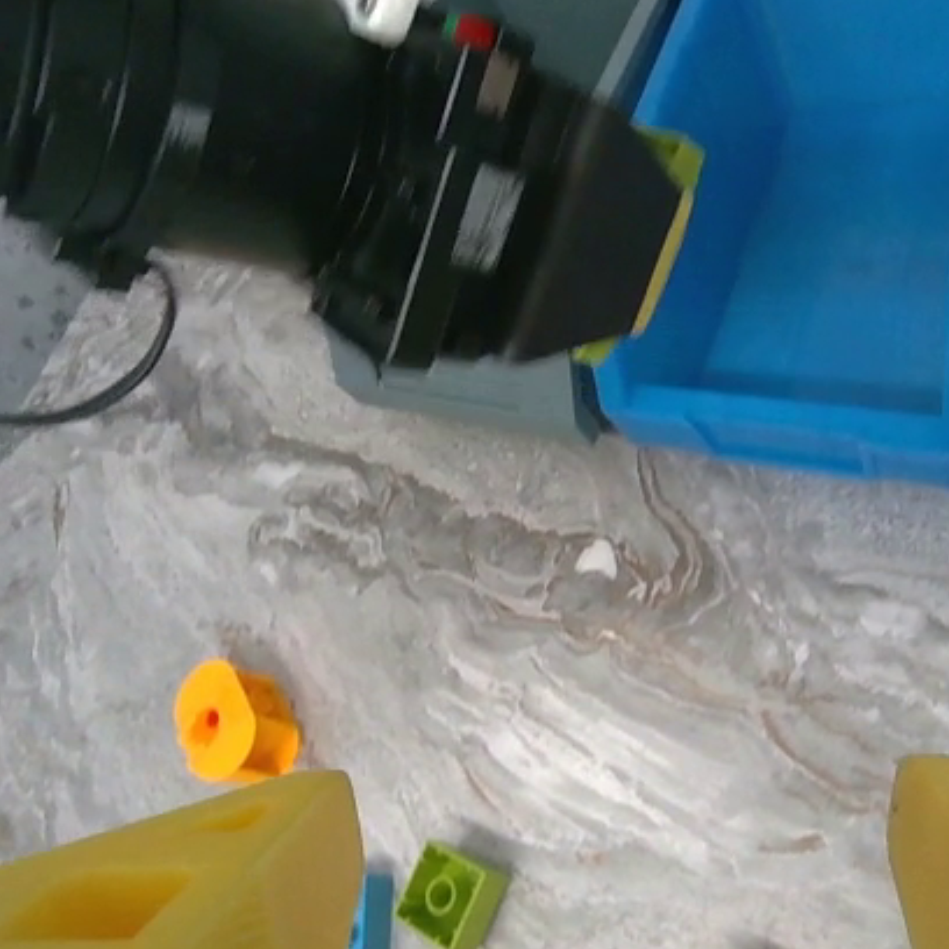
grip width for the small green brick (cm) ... 3.7
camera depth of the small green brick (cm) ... 35.0
